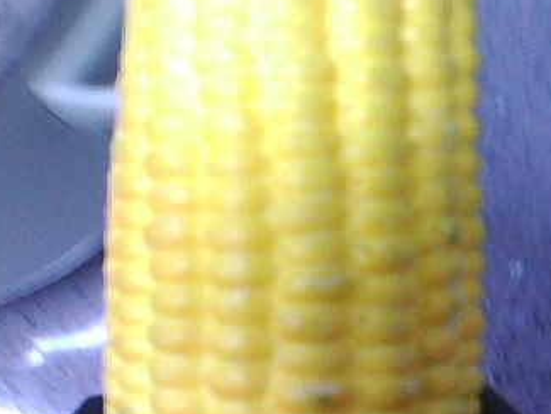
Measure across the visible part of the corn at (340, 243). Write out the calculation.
Real size ≈ 4.3 cm
Edges: (106, 242), (479, 244)
Apparent size = sqrt((479 - 106)^2 + (244 - 242)^2) = 373 px
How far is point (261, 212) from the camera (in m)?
0.085
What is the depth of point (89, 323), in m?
0.312
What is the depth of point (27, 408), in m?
0.308
